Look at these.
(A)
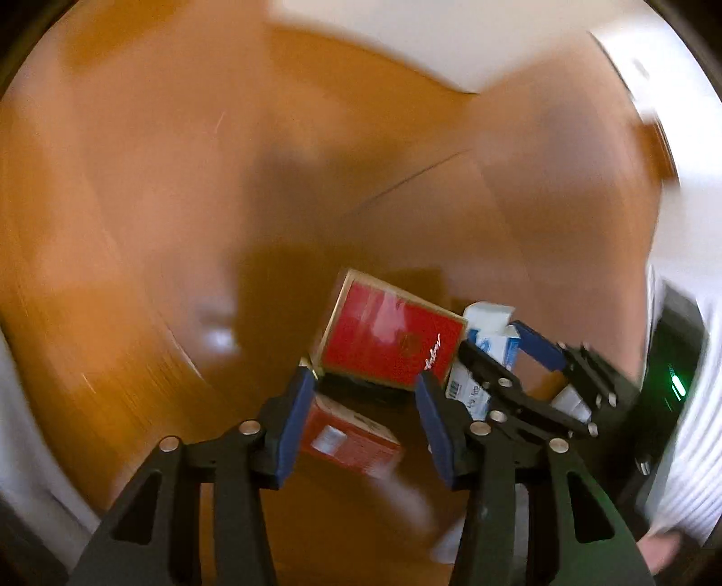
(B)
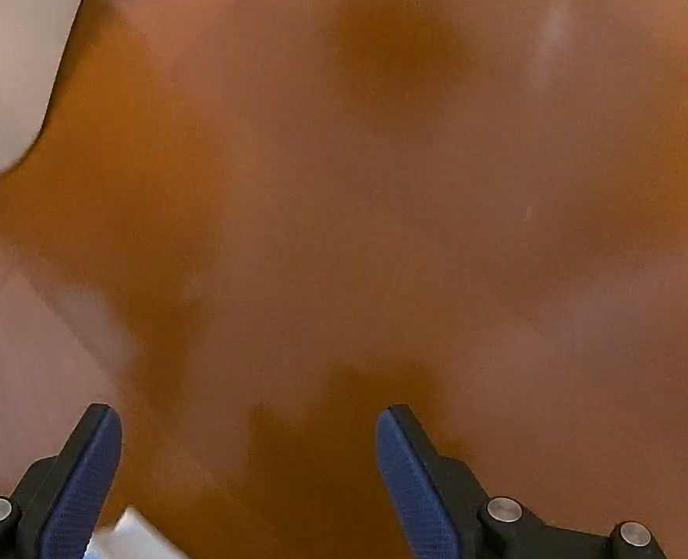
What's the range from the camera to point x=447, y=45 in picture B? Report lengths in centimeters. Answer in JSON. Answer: {"estimate_cm": 21}
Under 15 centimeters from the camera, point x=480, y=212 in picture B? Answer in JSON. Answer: {"estimate": false}
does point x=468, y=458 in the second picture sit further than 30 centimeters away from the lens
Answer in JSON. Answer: {"estimate": false}
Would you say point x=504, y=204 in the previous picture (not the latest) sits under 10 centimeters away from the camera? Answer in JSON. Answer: {"estimate": false}
